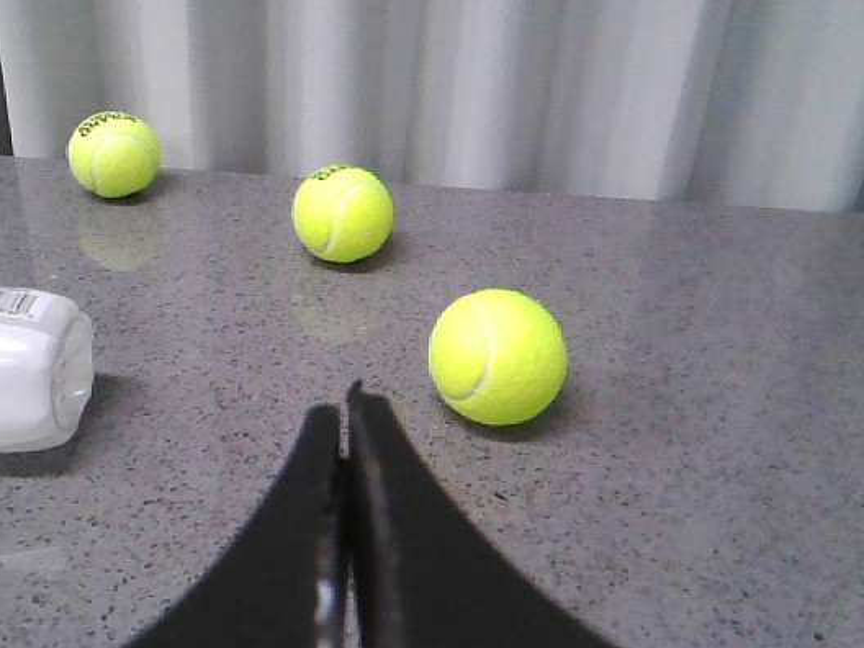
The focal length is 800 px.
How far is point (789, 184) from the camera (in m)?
0.68
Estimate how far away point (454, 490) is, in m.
0.36
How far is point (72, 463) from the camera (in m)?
0.37
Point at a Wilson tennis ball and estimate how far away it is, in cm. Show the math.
Position in the image: (342, 205)
Opposite edges: (292, 214), (393, 214)
Span in the image = 393 - 292 = 101 px
Actual span ≈ 6.8 cm
Depth = focal length · actual span / span in the image = 800 · 6.8 / 101 = 53.9 cm
